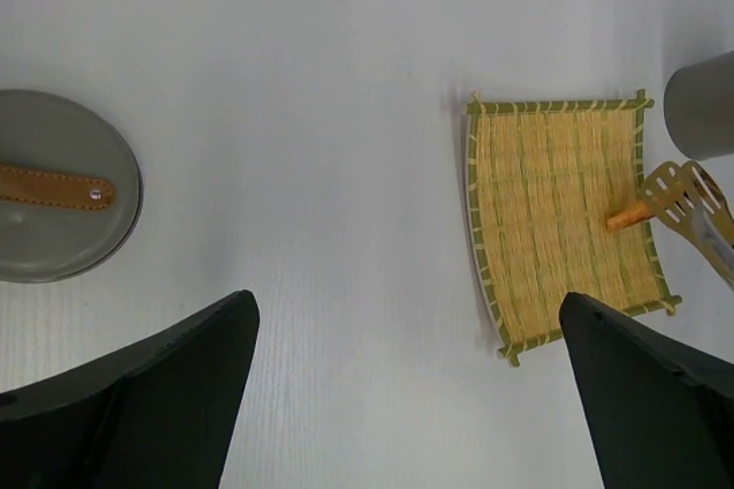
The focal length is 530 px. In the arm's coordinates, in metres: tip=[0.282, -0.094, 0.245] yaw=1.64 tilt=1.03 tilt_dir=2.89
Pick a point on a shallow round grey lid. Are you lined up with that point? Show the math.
Shallow round grey lid: at (42, 131)
Where the gripper would land if lowered straight down: (255, 291)
Offset right in the picture ≈ -0.123 m
Offset up in the picture ≈ 0.090 m
Picture right, in the arm's axes = (cos(yaw), sin(yaw)) = (cos(1.64), sin(1.64)) = (-0.069, 0.998)
Picture up, in the arm's axes = (-sin(yaw), cos(yaw)) = (-0.998, -0.069)
Move = offset right × picture right + offset up × picture up = -0.123 × (-0.069, 0.998) + 0.090 × (-0.998, -0.069) = (-0.081, -0.129) m
Goal = tip + move = (0.282, -0.094) + (-0.081, -0.129) = (0.201, -0.223) m
Distance to move = √((-0.081)² + (-0.129)²) = 0.152 m
Lined up (within 0.02 m)? 0.152 ≥ 0.02, so no
